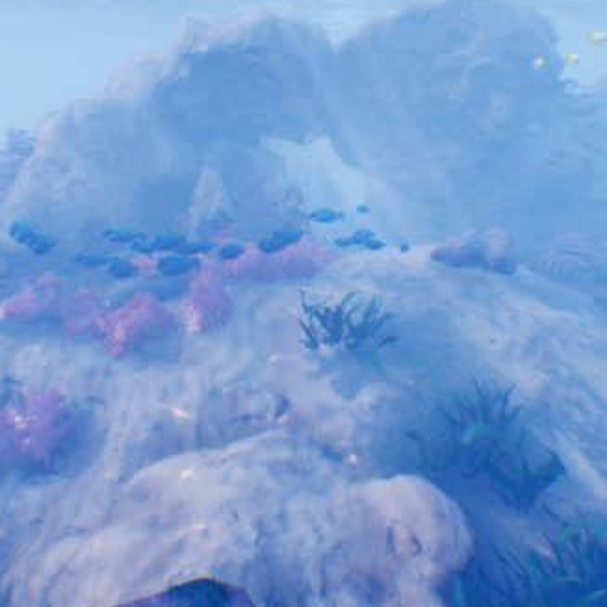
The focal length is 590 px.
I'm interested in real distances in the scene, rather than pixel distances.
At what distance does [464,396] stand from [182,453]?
4.59 meters

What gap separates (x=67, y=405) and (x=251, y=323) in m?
3.69

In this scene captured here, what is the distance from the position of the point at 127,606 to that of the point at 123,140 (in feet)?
45.0

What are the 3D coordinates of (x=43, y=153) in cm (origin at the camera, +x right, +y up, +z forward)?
(-705, 410, 1537)

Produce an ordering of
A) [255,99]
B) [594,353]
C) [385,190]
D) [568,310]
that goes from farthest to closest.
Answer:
[385,190]
[255,99]
[568,310]
[594,353]

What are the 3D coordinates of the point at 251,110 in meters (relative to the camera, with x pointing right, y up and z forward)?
(-1.61, 5.97, 17.48)

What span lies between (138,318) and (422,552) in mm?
7046

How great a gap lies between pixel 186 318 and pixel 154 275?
2.53 m

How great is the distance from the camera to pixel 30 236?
1089 centimetres

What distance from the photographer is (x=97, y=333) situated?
12.3m

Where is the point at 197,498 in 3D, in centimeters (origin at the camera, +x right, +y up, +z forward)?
(-141, -248, 834)

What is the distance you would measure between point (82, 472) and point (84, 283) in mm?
5475

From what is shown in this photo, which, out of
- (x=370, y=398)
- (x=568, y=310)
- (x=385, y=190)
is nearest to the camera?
(x=370, y=398)

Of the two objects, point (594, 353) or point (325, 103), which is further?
point (325, 103)

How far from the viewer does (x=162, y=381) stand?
444 inches

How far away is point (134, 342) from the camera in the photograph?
11.9 m

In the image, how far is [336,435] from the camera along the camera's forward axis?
33.0 ft

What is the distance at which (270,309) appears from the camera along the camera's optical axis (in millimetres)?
12579

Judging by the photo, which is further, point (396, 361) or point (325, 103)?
point (325, 103)

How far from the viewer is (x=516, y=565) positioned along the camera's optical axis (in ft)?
26.7

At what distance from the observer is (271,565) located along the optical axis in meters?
7.43

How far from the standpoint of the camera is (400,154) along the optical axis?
21275 mm

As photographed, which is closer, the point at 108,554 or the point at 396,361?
the point at 108,554
